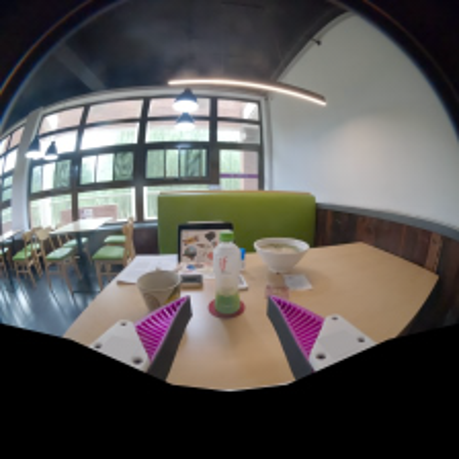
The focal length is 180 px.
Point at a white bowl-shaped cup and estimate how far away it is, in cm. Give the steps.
Location: (277, 255)
Opposite edges: (259, 255), (302, 255)
Span in the image = 302 - 259 = 43 px
Physical span ≈ 14.1 cm
Depth = focal length × physical span / span in the image = 180 × 14.1 / 43 = 59.0 cm
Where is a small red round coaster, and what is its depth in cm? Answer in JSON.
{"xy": [212, 310], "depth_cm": 39.8}
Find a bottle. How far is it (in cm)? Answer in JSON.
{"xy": [226, 255], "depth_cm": 36.0}
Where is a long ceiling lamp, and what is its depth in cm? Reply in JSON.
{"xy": [281, 89], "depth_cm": 95.5}
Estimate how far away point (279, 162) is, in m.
2.769
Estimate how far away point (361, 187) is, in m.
1.176
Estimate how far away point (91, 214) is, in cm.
261.3
